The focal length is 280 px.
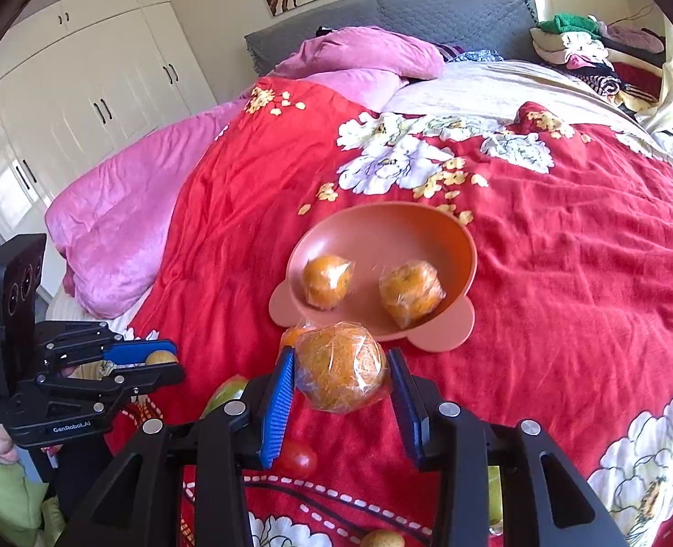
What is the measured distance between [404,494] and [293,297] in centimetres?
16.6

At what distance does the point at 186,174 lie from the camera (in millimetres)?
368

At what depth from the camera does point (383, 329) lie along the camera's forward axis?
19.4 centimetres

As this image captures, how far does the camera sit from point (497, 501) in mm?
80

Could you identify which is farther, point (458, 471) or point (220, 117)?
point (220, 117)

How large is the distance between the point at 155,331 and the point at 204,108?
2.79 meters

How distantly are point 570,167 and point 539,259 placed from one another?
196 millimetres

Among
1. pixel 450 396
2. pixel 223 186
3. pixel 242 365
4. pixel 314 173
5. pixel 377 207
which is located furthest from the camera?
pixel 314 173

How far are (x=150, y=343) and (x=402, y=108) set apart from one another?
2.208 feet

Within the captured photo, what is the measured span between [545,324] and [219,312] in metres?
0.28

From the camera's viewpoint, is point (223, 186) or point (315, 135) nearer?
point (223, 186)

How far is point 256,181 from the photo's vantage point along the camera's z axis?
1.288 ft

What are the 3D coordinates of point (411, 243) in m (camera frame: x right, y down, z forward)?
(0.064, -0.026, 0.236)

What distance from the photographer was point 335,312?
0.721 ft

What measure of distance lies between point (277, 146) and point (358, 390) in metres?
0.40

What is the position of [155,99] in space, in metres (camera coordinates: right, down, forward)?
(-1.569, -1.532, 1.718)

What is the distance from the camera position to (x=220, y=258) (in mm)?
329

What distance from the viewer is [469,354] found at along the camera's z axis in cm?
15.5

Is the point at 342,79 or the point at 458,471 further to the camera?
the point at 342,79

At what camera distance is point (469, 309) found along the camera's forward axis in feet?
0.55

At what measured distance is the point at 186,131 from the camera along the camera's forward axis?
0.41 meters

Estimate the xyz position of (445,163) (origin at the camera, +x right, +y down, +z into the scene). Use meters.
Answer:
(0.131, -0.135, 0.307)

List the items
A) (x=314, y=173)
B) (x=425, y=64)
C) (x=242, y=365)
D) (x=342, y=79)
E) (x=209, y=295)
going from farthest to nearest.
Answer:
(x=425, y=64)
(x=342, y=79)
(x=314, y=173)
(x=209, y=295)
(x=242, y=365)
